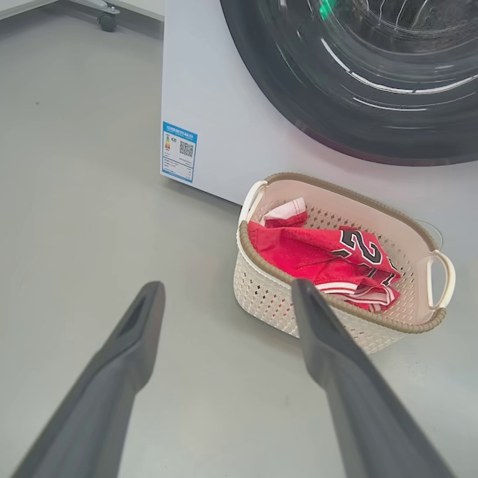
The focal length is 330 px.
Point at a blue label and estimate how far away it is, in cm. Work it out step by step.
Pixel: (178, 151)
Edges: (175, 179), (180, 127)
Apparent span = √((180 - 175)² + (179 - 127)²) = 52 px
True span ≈ 10.1 cm
Depth = focal length × true span / apparent span = 330 × 10.1 / 52 = 64.1 cm
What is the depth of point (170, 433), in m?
0.390
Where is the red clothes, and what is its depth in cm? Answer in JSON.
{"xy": [311, 255], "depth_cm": 49.9}
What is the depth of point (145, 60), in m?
0.901
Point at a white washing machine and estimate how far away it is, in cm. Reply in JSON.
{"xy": [222, 113], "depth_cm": 51.2}
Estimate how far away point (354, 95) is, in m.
0.429
